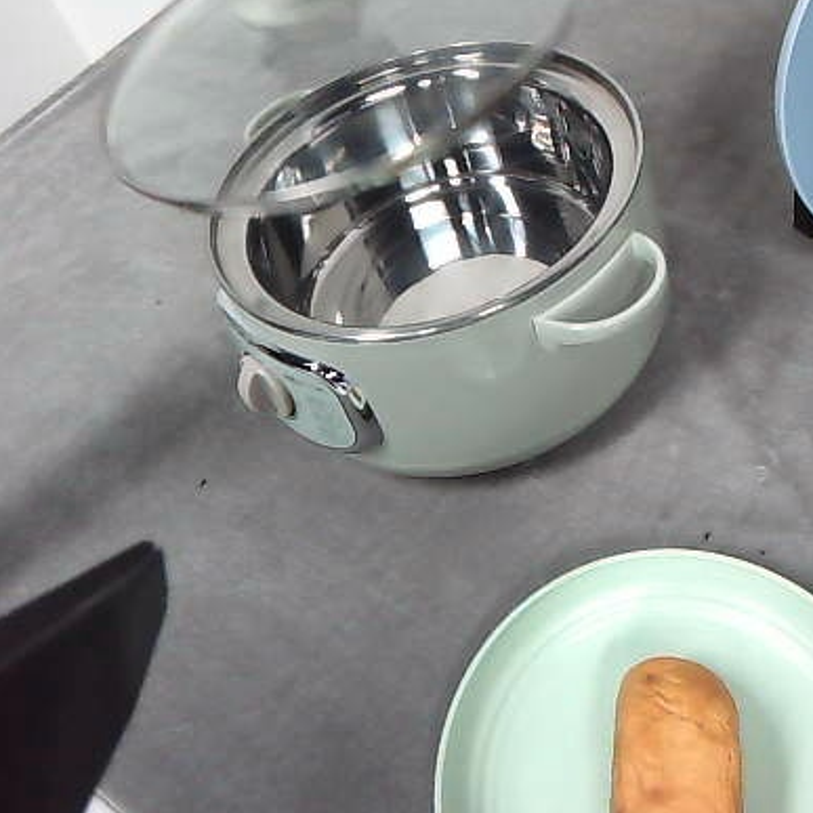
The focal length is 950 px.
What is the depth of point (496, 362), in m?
0.449
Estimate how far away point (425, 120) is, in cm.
59.0
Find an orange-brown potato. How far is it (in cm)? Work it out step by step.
Pixel: (675, 753)
Endpoints: (614, 753), (740, 753)
Apparent span = 740 - 614 = 126 px
Real span ≈ 4.8 cm
Depth = focal length * real span / apparent span = 950 * 4.8 / 126 = 36.2 cm
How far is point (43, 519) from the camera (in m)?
0.581
